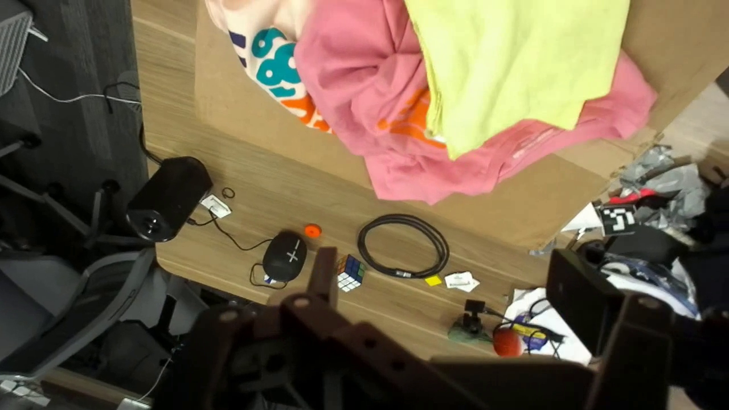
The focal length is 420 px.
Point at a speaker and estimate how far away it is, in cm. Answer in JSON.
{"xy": [282, 258], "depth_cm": 96.6}
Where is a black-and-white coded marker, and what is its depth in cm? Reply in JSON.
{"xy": [618, 220], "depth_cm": 78.7}
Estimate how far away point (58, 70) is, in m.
1.75
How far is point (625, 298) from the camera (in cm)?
12.6
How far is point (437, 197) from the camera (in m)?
0.48
